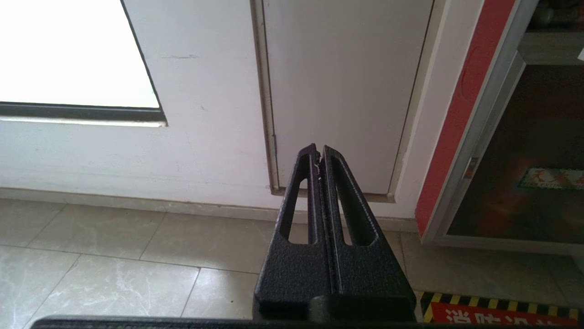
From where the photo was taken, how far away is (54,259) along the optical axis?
138.2cm

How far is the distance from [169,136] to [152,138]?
82mm

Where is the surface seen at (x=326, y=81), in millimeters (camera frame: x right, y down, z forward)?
(121, -307, 1043)

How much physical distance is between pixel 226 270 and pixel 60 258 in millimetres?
803

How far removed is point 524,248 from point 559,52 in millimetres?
769

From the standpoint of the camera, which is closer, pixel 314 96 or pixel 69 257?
pixel 314 96

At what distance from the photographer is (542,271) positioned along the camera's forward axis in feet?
4.104

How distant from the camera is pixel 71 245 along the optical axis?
143.6 cm

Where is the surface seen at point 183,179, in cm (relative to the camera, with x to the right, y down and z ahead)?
(-52.4, 5.1, 141.8)

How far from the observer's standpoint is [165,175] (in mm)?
1414

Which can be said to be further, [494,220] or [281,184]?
[281,184]

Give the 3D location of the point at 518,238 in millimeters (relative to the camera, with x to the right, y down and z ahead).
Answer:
(853, 263, 1111)

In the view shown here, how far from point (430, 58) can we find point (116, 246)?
156.1 centimetres

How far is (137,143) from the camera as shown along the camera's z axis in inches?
51.34

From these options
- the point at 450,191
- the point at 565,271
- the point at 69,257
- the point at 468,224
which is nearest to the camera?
the point at 450,191

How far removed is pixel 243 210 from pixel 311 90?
0.717 m

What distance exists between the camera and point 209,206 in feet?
4.942

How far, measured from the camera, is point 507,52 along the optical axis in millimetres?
708

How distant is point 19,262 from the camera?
4.512ft

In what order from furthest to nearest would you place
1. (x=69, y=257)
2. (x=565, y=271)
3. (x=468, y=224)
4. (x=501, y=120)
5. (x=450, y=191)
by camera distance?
(x=69, y=257) → (x=565, y=271) → (x=468, y=224) → (x=450, y=191) → (x=501, y=120)

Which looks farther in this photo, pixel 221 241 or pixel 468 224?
pixel 221 241

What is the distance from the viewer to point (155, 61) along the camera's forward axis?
1.043 meters

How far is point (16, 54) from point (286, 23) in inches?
43.83
